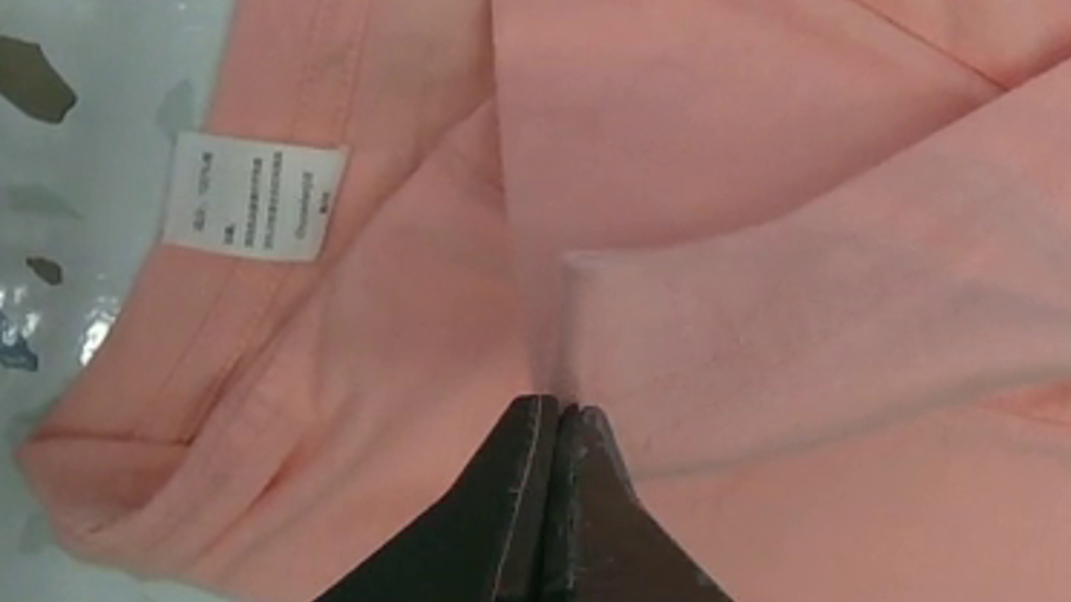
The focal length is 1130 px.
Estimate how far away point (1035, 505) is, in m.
0.29
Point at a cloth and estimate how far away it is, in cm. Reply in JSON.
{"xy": [1020, 301], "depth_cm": 26.1}
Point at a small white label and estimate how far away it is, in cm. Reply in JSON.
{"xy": [251, 200], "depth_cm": 24.1}
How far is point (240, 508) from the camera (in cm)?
24.5
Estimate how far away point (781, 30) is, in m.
0.26
